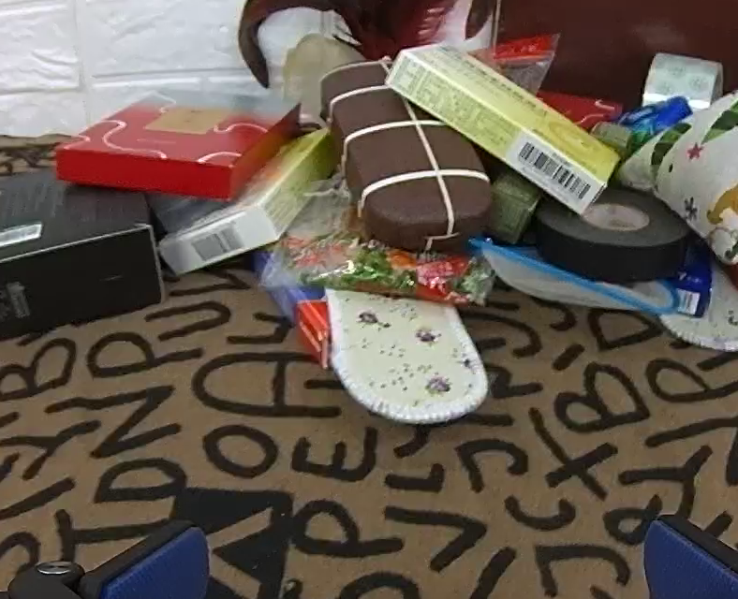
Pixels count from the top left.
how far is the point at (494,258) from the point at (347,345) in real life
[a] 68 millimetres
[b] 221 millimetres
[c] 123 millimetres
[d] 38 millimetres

a

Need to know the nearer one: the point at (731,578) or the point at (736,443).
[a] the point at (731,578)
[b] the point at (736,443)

a

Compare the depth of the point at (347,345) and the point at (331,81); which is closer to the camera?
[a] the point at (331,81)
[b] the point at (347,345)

b

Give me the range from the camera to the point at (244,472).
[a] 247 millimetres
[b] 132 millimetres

a

